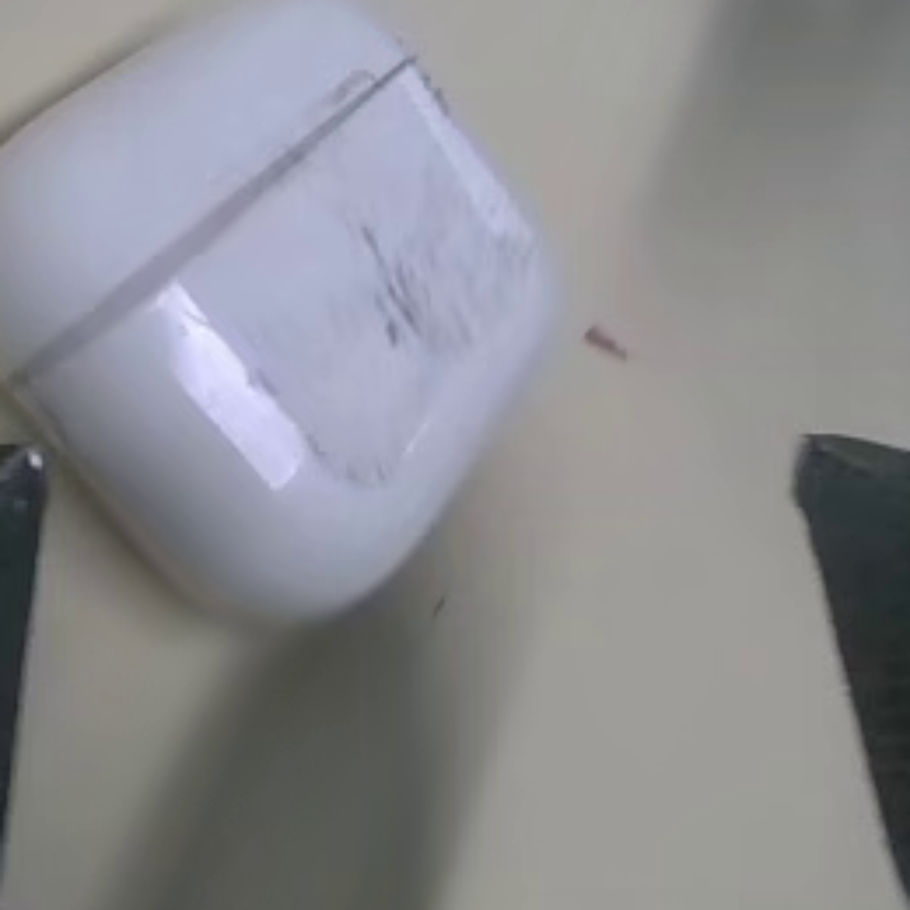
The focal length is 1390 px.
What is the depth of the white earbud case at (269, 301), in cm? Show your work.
Physical span ≈ 4.5 cm
Endpoints: (95, 77), (437, 516)
Span in pixels = √((437 − 95)² + (516 − 77)²) = 556 px
Distance = focal length × physical span ÷ span in pixels = 1390 × 4.5 ÷ 556 = 11.2 cm
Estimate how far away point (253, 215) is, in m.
0.109
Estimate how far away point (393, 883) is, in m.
0.116
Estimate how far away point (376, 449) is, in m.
0.108
